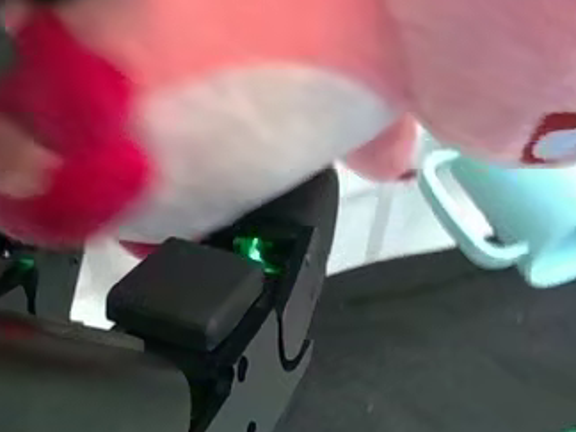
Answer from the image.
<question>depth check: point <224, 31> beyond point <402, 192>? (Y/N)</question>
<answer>N</answer>
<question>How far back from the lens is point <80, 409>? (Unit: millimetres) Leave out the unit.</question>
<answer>72</answer>
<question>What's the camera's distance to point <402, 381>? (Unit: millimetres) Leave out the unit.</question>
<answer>789</answer>
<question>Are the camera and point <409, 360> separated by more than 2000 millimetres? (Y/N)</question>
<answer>N</answer>
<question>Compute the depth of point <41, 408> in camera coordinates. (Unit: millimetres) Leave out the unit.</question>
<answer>67</answer>
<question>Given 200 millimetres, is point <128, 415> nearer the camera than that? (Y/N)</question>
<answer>Y</answer>
